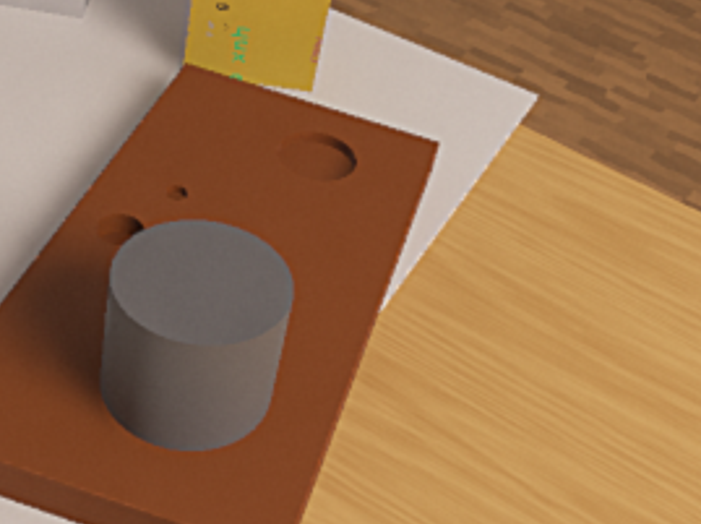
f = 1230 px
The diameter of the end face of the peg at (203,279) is 5.1 cm.
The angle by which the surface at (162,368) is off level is 90 degrees.
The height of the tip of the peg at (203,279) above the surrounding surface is 4.2 cm.
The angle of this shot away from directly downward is 50 degrees.
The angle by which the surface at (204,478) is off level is 0 degrees.
